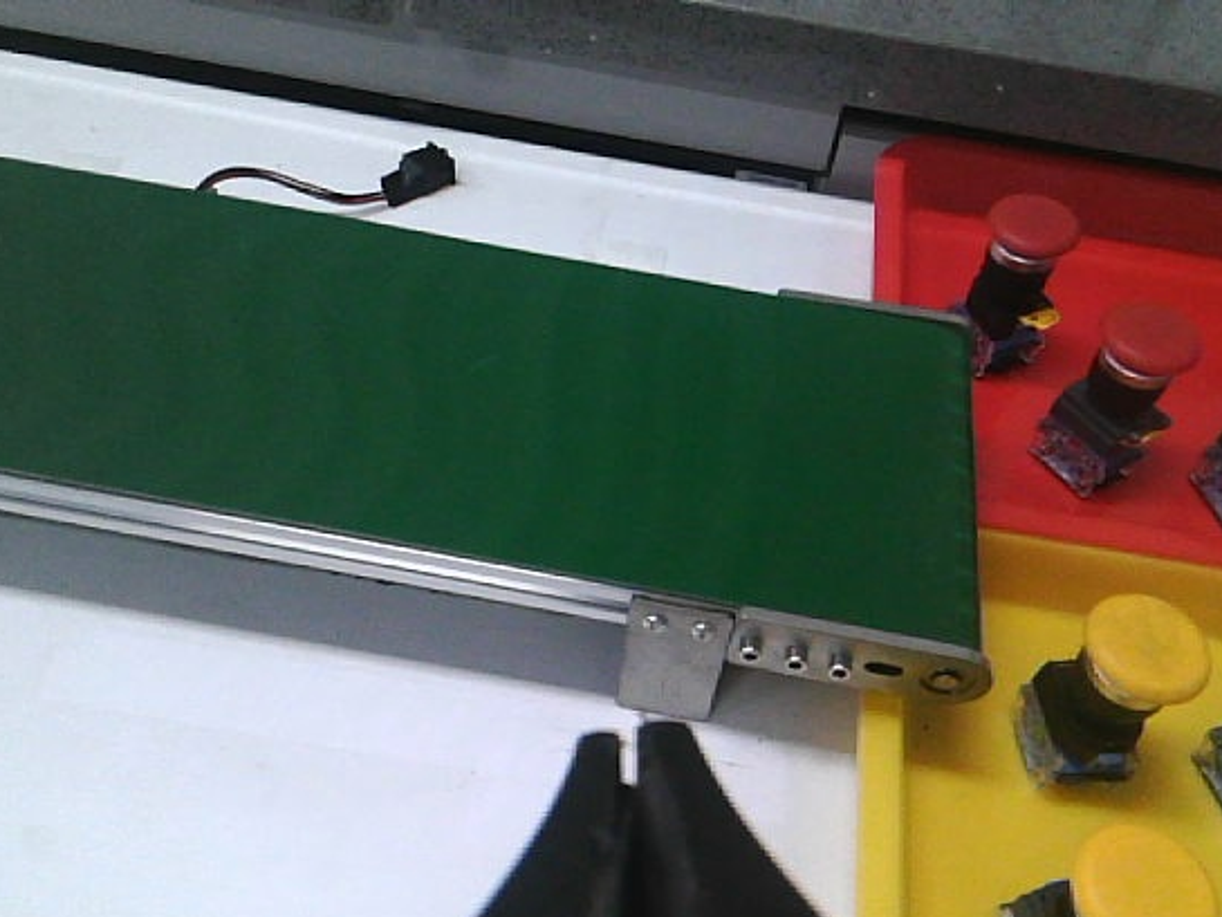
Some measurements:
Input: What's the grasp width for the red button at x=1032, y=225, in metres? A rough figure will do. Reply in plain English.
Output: The real-world width of the red button at x=1032, y=225 is close to 0.04 metres.
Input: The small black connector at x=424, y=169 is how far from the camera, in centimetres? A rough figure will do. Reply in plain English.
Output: The distance from the camera to the small black connector at x=424, y=169 is 56 centimetres.
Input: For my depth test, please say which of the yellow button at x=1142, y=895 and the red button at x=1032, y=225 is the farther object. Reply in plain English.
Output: Out of the yellow button at x=1142, y=895 and the red button at x=1032, y=225, the one further from the camera is the red button.
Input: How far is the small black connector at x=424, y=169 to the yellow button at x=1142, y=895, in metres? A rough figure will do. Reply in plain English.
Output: The segment joining the small black connector at x=424, y=169 and the yellow button at x=1142, y=895 has a length of 0.45 metres.
